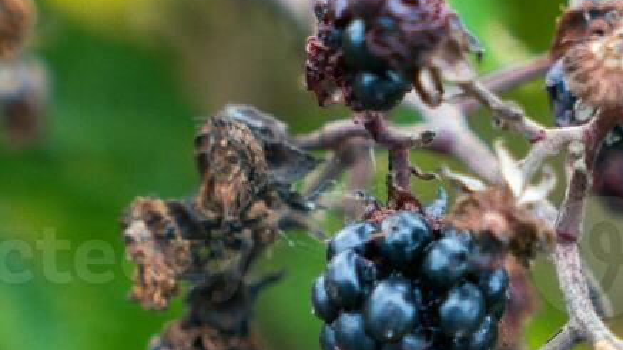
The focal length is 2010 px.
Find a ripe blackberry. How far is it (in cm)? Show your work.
Position in the image: (409, 297)
Edges: (312, 302), (506, 295)
Size in the image = sqrt((506 - 312)**2 + (302 - 295)**2) = 194 px
Physical size ~ 1.7 cm
Depth = focal length * physical size / size in the image = 2010 * 1.7 / 194 = 17.6 cm
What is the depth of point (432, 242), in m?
0.176
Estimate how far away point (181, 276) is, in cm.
19.7
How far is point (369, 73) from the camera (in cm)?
17.5
